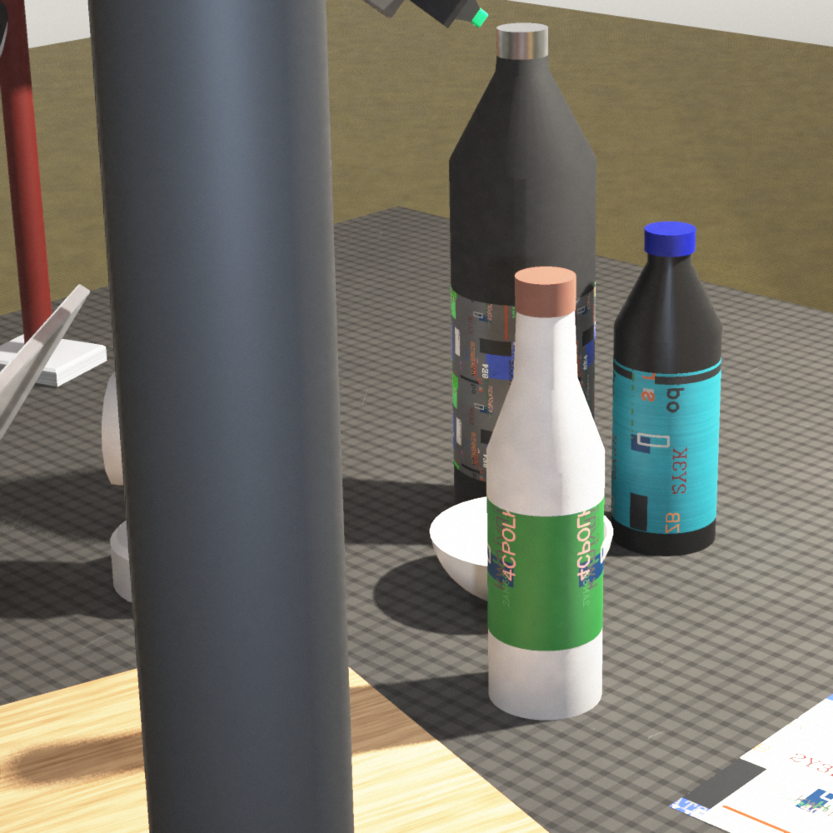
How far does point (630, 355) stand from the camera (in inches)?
47.98

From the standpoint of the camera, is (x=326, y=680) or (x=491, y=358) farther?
(x=491, y=358)

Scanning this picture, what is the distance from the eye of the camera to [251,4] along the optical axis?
0.477 metres

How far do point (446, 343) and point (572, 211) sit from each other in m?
0.439

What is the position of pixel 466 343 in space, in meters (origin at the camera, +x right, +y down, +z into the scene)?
(0.030, -0.044, 1.245)

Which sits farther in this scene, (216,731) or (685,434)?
(685,434)

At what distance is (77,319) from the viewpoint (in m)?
1.714

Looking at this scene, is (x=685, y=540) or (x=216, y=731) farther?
(x=685, y=540)

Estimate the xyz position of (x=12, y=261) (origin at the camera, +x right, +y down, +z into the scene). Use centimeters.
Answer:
(-78.3, -30.0, 400.4)

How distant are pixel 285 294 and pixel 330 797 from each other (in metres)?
0.145

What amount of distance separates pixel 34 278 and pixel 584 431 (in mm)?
661

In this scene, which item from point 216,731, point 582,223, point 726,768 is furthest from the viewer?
point 582,223

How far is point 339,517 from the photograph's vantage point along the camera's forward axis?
1.785 ft

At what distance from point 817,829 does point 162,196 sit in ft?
1.934

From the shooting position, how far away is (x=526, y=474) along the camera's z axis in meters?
1.022

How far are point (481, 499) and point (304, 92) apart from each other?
764 millimetres

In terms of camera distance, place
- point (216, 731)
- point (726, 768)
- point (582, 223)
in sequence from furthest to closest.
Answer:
point (582, 223)
point (726, 768)
point (216, 731)

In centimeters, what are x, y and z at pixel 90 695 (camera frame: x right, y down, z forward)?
(-17.4, 14.9, 110.3)

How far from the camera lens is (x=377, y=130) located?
499.2 centimetres

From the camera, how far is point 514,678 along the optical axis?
106.6cm

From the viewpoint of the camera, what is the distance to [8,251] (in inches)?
160.46

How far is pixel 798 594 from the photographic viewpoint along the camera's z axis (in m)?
1.201

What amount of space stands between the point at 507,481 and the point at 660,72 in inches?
184.33
